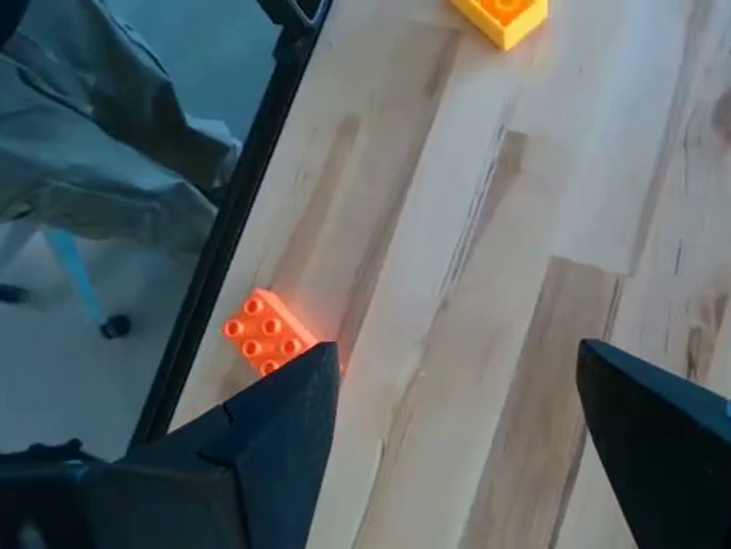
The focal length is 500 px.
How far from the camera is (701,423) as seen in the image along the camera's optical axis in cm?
6.3

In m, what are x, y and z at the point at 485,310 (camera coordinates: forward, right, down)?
(0.264, 0.065, 0.019)

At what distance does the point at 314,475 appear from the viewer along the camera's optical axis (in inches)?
3.57

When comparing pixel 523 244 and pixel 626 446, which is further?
pixel 523 244

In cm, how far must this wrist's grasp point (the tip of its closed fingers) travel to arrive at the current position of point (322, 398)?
3.3

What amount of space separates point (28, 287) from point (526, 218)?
4.074ft

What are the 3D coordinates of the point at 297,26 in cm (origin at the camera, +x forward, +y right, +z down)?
(31.5, -4.2, -15.5)

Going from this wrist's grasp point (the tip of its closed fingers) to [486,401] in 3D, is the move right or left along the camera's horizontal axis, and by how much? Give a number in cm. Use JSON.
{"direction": "right", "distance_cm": 4.2}

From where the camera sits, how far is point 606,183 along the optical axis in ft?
0.836

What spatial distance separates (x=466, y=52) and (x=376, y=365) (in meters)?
0.193

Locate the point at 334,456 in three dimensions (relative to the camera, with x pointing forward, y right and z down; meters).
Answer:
(0.277, -0.017, 0.101)

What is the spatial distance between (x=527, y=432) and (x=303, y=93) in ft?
0.805

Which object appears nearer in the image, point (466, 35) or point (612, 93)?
point (612, 93)

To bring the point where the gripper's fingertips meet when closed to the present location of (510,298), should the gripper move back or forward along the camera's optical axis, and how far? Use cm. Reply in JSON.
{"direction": "forward", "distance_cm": 15.3}

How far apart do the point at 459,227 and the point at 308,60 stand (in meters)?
0.156

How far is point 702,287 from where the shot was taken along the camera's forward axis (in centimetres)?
23.1

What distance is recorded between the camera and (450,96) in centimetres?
29.2

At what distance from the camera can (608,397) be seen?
87mm

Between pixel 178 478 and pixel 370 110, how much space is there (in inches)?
11.19

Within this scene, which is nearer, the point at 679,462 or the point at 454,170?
the point at 679,462

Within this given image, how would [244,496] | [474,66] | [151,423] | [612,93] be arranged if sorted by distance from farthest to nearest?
[151,423]
[474,66]
[612,93]
[244,496]

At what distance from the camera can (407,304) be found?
0.914ft

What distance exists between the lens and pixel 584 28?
27.4 cm

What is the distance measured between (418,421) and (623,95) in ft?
0.695

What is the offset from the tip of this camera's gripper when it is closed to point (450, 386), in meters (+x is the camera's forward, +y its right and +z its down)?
(0.156, 0.024, 0.041)

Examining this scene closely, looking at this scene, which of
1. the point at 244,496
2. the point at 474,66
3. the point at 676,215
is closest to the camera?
the point at 244,496

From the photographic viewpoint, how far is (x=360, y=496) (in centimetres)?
26.8
